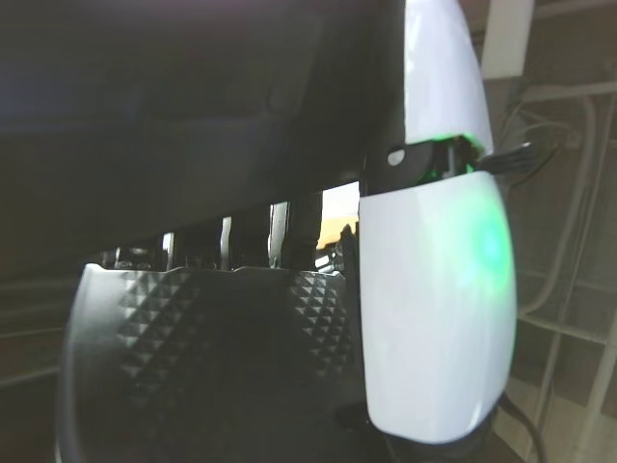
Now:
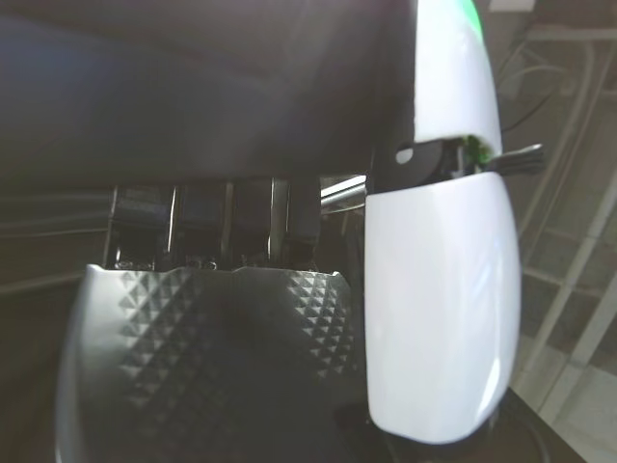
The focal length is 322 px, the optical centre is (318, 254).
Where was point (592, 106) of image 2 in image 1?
[602, 156]
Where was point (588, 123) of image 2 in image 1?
[602, 173]
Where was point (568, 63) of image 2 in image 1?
[569, 117]
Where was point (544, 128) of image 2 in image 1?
[557, 181]
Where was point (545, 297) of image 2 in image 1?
[590, 359]
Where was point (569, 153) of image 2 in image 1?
[587, 204]
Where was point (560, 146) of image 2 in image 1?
[576, 197]
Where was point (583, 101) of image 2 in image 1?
[592, 152]
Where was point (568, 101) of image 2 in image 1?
[576, 153]
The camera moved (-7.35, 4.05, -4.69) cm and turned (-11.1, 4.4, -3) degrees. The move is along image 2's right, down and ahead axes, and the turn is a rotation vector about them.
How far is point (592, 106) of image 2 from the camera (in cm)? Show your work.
In image 1: (602, 156)
Lens distortion: too large to triangulate
Estimated depth ≈ 165.5 cm
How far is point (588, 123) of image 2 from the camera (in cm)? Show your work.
In image 1: (602, 173)
Lens distortion: too large to triangulate
Estimated depth ≈ 169.5 cm
